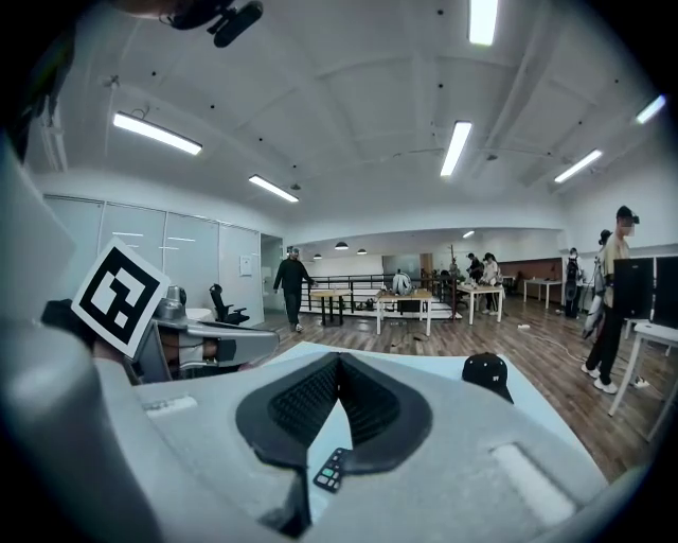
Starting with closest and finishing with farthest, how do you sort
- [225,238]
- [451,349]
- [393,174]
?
[451,349] < [225,238] < [393,174]

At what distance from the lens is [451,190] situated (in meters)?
3.069

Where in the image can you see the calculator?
(331,469)

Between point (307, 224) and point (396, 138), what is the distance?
2.997m

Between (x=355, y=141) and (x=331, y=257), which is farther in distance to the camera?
(x=331, y=257)

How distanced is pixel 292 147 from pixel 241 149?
3.131 ft

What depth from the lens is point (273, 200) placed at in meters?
3.960

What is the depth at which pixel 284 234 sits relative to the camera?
14.398ft

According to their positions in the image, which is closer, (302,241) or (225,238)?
(225,238)

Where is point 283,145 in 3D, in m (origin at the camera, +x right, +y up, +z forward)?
(-1.054, 2.345, 2.384)

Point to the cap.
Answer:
[487,373]

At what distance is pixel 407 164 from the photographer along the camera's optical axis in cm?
295.7

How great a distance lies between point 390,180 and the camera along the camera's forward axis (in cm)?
355.1

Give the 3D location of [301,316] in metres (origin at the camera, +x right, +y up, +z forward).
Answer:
(-1.042, -1.154, 4.082)

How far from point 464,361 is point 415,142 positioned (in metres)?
3.425

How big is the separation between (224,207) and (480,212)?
18.534 feet

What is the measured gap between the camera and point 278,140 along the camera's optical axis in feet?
7.356

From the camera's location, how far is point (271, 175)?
312.5cm

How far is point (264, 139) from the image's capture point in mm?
2150
